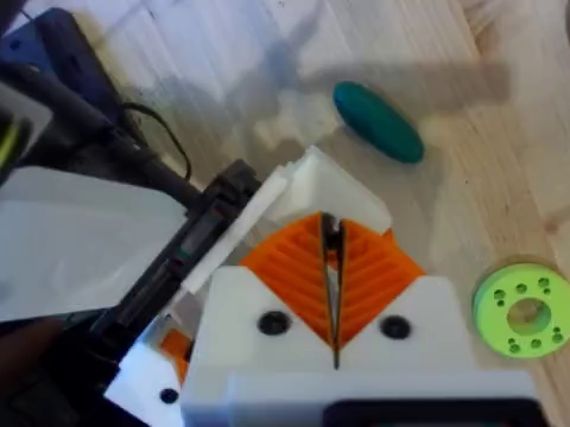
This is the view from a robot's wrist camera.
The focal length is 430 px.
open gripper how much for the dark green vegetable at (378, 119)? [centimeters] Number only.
3.4
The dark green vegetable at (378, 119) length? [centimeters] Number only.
9.1
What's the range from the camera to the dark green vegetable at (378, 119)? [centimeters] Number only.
33.7
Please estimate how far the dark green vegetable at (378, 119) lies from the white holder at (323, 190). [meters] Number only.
0.155
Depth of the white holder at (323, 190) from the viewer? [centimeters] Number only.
20.1
